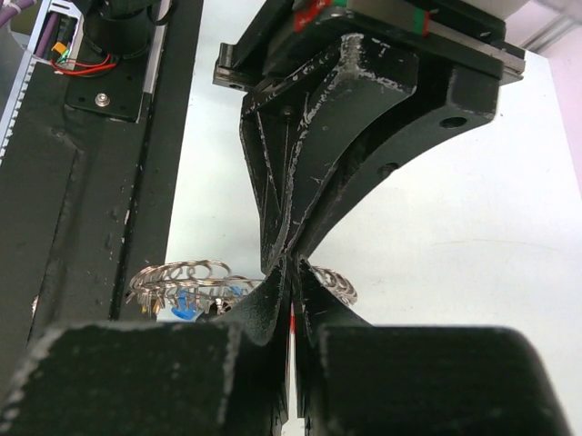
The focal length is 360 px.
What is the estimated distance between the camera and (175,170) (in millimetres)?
398

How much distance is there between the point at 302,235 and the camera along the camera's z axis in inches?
6.33

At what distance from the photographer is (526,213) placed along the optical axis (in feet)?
1.913

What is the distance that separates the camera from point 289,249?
0.163 meters

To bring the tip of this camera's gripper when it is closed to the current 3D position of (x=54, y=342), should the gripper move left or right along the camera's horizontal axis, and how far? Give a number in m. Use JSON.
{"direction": "left", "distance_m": 0.022}

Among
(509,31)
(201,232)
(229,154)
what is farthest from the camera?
(509,31)

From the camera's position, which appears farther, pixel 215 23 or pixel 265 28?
pixel 215 23

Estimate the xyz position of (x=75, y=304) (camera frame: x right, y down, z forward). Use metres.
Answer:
(-0.201, 0.077, 0.321)

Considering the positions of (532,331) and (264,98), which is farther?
(532,331)

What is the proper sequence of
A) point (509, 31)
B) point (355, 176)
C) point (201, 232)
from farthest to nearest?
point (509, 31) > point (201, 232) > point (355, 176)

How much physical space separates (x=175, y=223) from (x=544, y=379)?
1.247 feet

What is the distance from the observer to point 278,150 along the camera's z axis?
160 millimetres

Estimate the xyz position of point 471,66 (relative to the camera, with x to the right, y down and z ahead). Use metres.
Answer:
(0.054, -0.047, 0.107)

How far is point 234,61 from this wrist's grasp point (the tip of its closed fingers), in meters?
0.092

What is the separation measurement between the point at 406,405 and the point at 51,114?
17.22 inches

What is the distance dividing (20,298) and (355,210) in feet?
1.203

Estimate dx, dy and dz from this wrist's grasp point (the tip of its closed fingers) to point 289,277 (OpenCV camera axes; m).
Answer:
(-0.001, 0.002, -0.035)

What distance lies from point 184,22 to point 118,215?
0.273 metres

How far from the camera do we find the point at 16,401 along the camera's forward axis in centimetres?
3.0

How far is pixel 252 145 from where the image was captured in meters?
0.177

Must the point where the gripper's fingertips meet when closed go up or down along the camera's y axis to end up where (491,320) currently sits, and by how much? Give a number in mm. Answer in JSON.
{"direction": "down", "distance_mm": 125}

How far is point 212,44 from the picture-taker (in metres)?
0.461

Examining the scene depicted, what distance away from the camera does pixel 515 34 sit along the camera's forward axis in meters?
0.737

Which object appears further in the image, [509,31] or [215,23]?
[509,31]

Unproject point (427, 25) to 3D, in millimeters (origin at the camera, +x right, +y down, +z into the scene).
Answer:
(39, -57, 102)

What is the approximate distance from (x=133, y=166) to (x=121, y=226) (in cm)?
6.6

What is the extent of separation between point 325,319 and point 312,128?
0.208 ft
